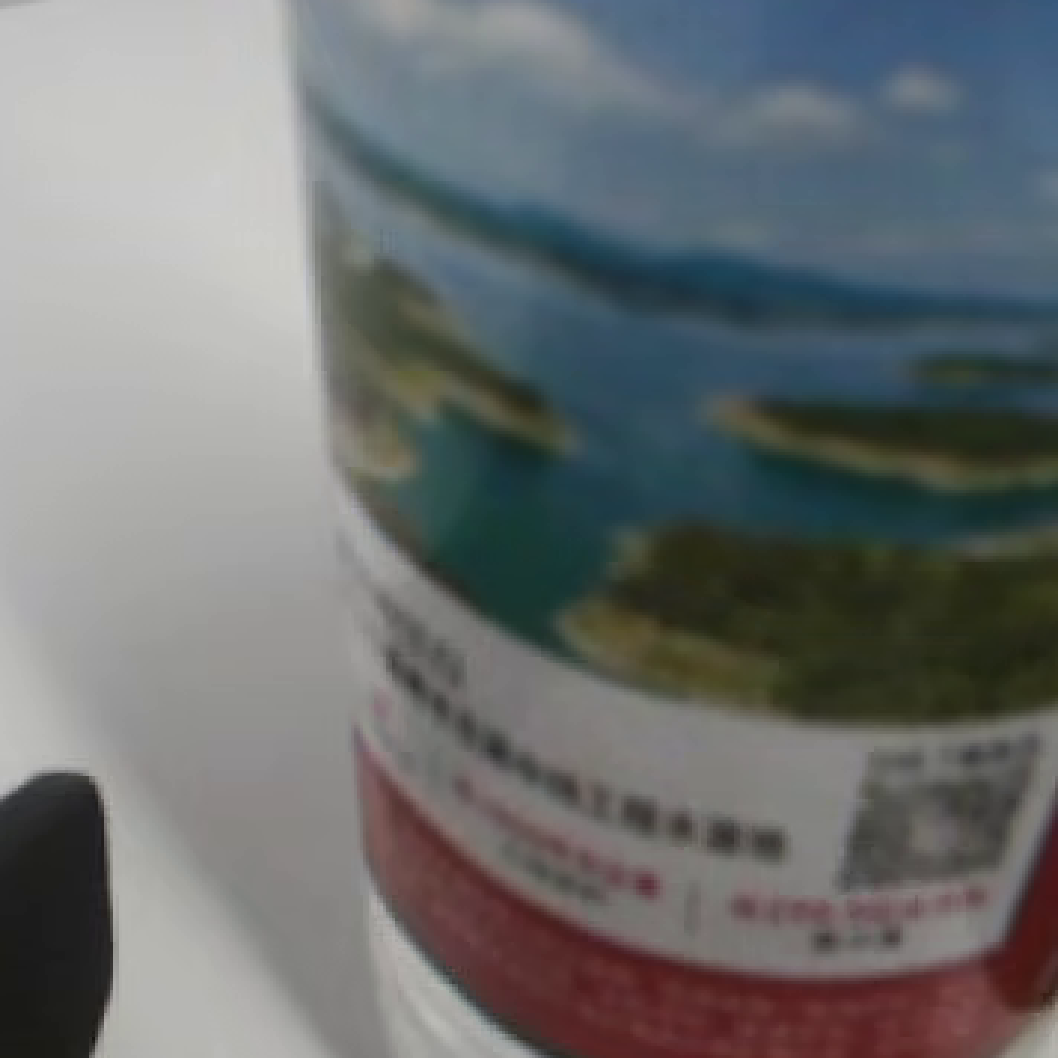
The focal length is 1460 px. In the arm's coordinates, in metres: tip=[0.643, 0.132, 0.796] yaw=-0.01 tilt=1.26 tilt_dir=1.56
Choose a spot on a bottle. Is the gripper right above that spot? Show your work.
Bottle: at (857, 209)
Going straight down, the gripper lands at: (616, 1054)
Gap right in the image ≈ 0.008 m
Gap up in the image ≈ -0.020 m, ignoring height (the point only appears above the landing spot because of the viewpoint)
Image right, in the arm's axes = (cos(yaw), sin(yaw)) = (cos(-0.01), sin(-0.01)) = (1.000, -0.010)
Image up, in the arm's axes = (-sin(yaw), cos(yaw)) = (0.010, 1.000)
Move = gap right * image right + gap up * image up = 0.008 * (1.000, -0.010) + (-0.020) * (0.010, 1.000) = (0.008, -0.020) m
Target = tip + move = (0.643, 0.132) + (0.008, -0.020) = (0.651, 0.112) m
Length of the move = sqrt(0.008^2 + (-0.020)^2) = 0.022 m
Lined up (within 0.02 m)? 0.022 >= 0.02, so no
